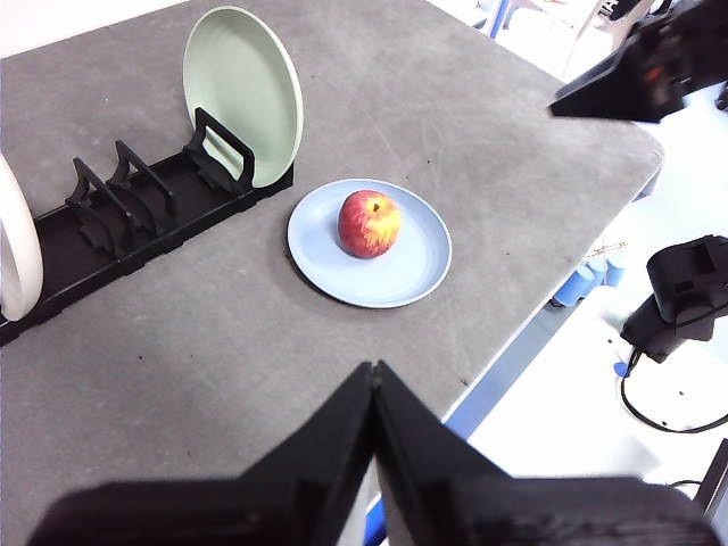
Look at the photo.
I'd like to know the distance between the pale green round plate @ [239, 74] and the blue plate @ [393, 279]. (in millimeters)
About 301 millimeters apart.
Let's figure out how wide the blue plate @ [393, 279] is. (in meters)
Around 0.196 meters across.
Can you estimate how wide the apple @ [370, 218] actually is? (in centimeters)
Around 7.2 centimeters across.
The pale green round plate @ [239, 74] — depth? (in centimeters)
About 60.9 centimeters from the camera.
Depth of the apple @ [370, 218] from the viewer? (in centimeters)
Close to 58.3 centimeters.
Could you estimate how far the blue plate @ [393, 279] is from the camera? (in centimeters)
The depth is 60.4 centimeters.
